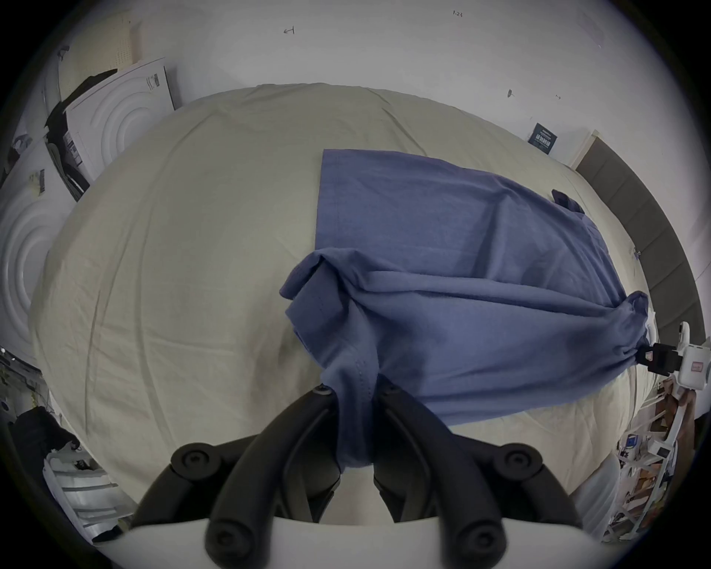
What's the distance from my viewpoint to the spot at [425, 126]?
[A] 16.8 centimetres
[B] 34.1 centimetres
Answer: [B] 34.1 centimetres
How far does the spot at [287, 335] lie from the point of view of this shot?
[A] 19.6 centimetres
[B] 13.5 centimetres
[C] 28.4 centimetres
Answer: [B] 13.5 centimetres
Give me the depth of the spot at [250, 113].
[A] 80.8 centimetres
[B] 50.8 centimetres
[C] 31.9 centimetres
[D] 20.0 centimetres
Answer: [C] 31.9 centimetres
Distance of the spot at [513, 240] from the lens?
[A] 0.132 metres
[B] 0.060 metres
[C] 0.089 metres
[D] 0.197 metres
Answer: [D] 0.197 metres
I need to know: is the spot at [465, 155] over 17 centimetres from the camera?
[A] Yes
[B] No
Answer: [A] Yes
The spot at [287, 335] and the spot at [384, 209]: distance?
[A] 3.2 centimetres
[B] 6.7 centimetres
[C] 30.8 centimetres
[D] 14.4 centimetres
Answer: [D] 14.4 centimetres
